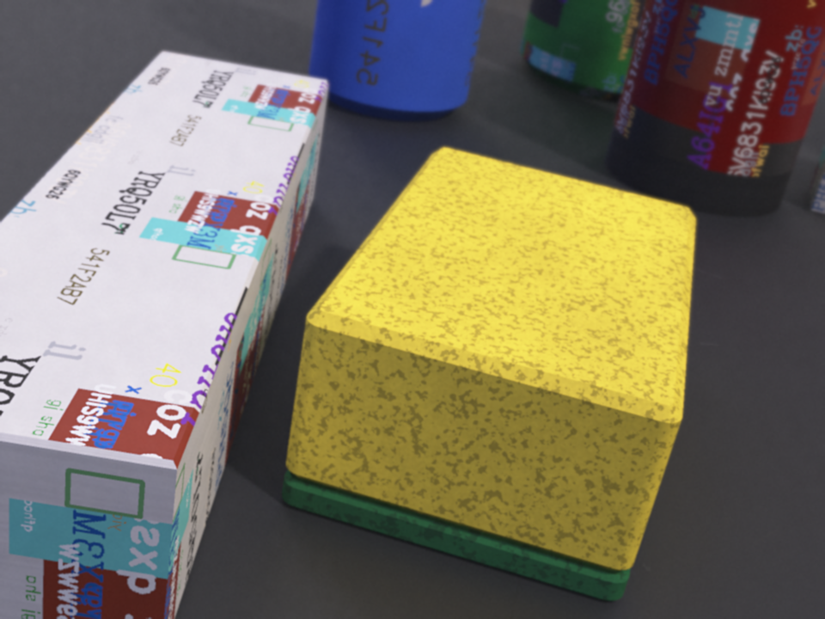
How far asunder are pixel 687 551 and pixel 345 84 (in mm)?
239

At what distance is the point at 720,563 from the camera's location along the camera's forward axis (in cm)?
21.1

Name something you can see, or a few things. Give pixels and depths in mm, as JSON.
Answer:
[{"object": "sponge", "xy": [500, 372], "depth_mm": 182}]

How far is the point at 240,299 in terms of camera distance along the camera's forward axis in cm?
19.5

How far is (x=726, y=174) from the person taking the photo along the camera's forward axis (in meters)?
0.371

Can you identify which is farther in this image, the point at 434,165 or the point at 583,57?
the point at 583,57

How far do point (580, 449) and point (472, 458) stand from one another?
0.019m

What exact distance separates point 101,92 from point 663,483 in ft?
0.803

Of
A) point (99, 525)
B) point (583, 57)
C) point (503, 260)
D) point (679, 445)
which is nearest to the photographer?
point (99, 525)

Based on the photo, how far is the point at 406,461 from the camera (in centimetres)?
19.3

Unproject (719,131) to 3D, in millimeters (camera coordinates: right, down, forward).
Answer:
(100, -58, 365)

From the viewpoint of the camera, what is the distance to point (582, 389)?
0.181 m

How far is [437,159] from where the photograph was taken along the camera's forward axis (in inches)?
10.30

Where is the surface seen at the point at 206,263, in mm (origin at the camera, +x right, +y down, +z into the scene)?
(-37, -8, 204)

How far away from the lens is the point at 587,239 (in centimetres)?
23.4

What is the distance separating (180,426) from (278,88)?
161 mm

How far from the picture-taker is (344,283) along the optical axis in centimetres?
19.8

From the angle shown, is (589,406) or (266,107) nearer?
(589,406)
